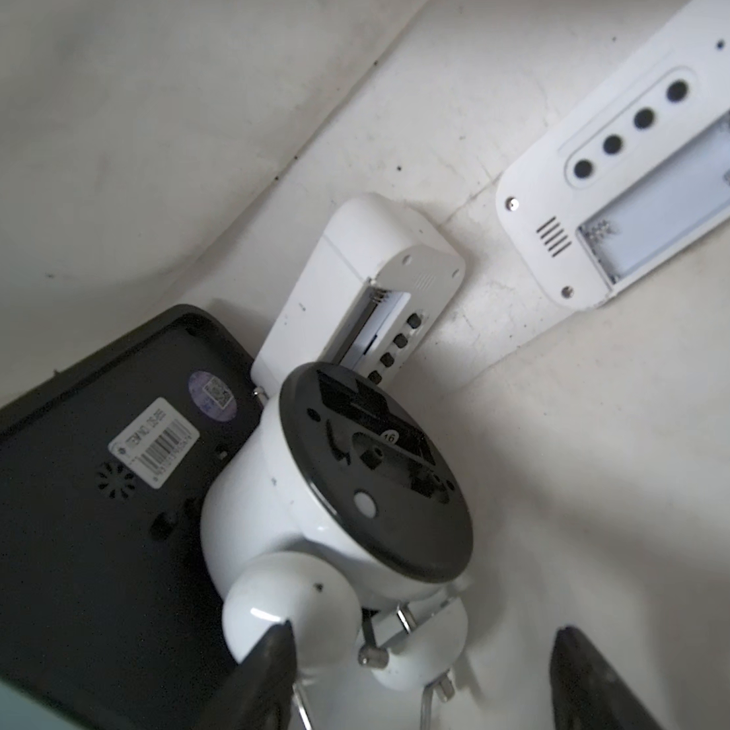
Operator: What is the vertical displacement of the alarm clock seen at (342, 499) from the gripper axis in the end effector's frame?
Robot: up: 7 millimetres
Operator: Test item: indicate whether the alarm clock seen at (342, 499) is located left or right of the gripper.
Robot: left
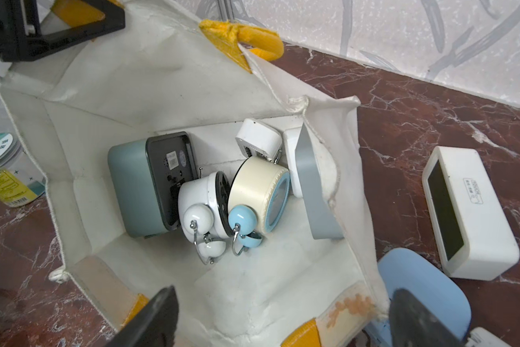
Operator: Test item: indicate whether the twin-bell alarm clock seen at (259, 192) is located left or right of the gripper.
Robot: left
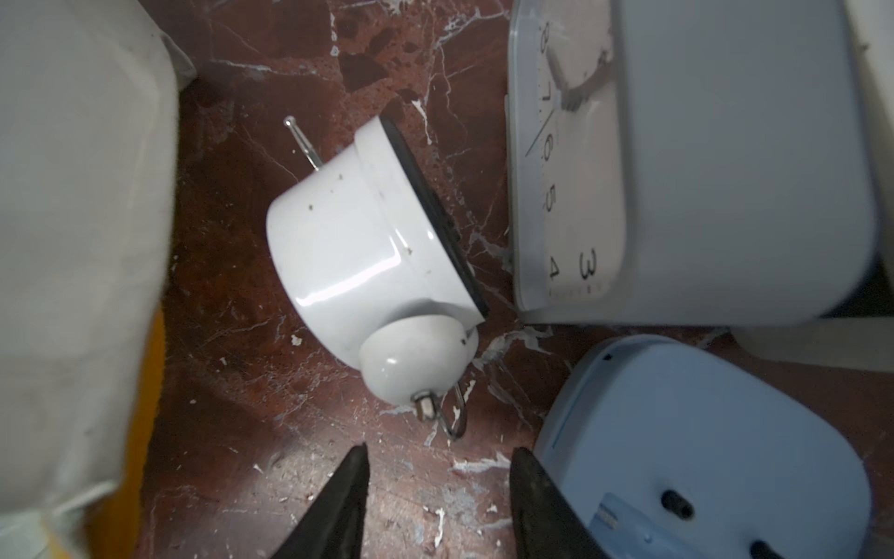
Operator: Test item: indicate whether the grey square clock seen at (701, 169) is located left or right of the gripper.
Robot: right
